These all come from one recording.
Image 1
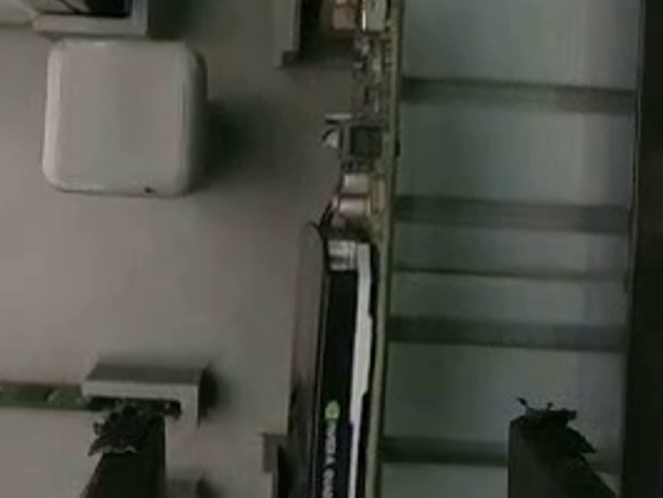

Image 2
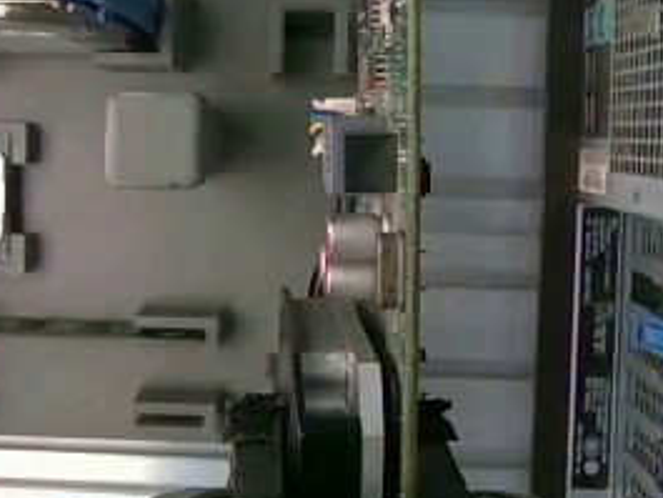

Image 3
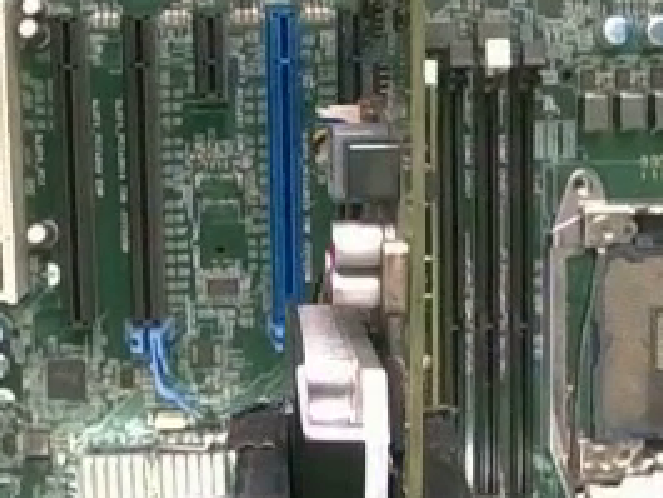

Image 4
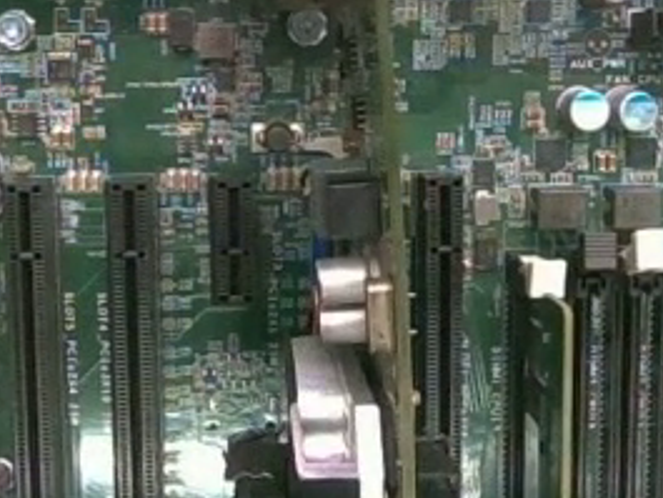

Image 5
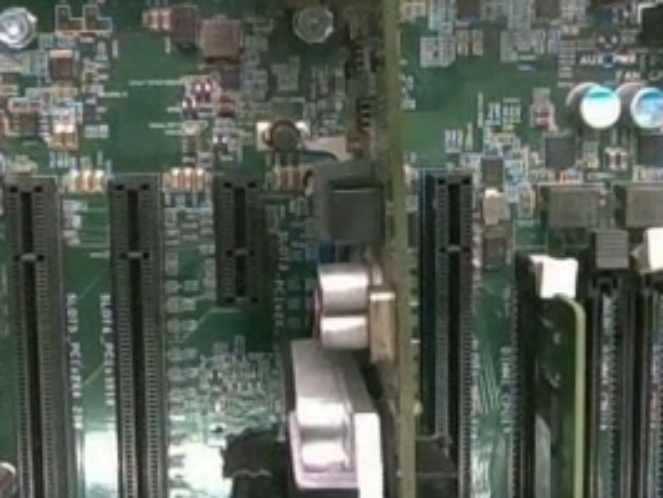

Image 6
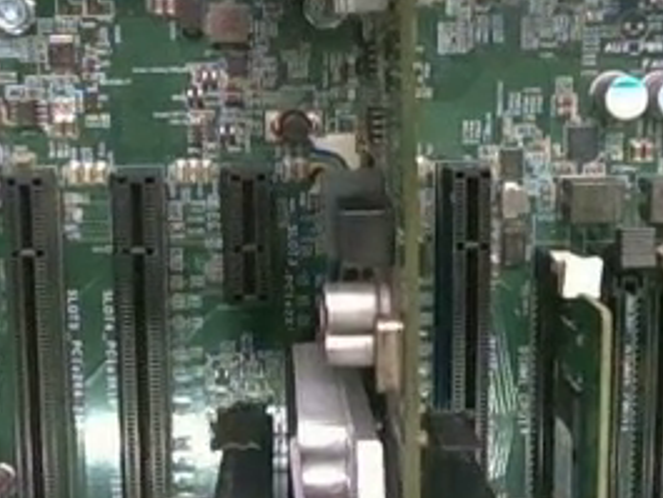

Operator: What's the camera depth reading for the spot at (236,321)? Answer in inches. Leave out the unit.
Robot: 7.6
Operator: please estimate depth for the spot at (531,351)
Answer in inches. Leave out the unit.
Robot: 7.8
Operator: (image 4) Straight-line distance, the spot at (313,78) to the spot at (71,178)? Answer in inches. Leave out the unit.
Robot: 2.1
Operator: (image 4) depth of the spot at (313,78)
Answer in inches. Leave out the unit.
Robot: 7.8
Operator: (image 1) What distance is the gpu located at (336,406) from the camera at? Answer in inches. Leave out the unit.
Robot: 9.9
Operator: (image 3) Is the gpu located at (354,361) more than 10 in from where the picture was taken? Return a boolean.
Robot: false
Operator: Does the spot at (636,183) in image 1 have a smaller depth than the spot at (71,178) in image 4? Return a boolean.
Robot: false
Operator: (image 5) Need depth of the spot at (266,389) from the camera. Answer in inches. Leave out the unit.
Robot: 8.0
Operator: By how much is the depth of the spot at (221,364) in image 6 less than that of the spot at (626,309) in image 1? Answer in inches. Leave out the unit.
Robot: 5.0
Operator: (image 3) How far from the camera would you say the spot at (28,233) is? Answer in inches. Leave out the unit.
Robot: 10.8
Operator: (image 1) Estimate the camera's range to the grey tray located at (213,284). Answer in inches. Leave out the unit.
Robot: 12.8
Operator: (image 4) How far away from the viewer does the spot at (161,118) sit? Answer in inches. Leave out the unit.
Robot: 7.7
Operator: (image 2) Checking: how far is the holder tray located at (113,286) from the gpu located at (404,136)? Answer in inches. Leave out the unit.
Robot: 12.3
